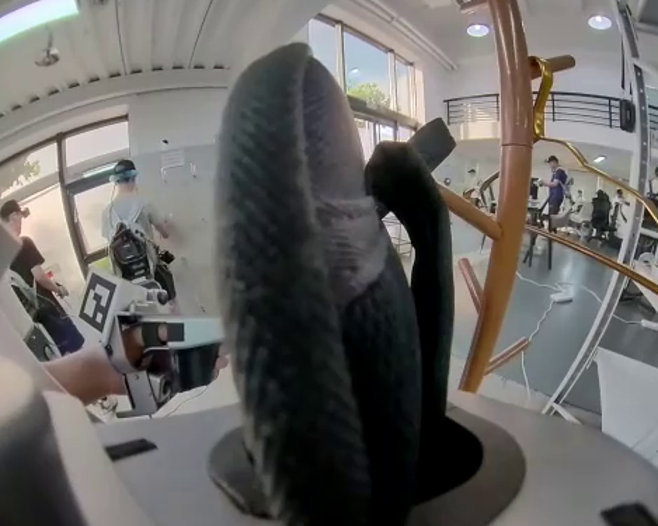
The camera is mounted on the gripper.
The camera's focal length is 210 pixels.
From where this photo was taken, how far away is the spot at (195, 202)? 2177 millimeters
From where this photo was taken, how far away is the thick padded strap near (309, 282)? 53 millimeters
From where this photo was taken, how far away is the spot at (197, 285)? 2285 millimeters
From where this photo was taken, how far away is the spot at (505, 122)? 142 millimeters
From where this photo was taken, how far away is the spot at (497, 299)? 191 millimeters
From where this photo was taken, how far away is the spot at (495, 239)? 175 millimeters
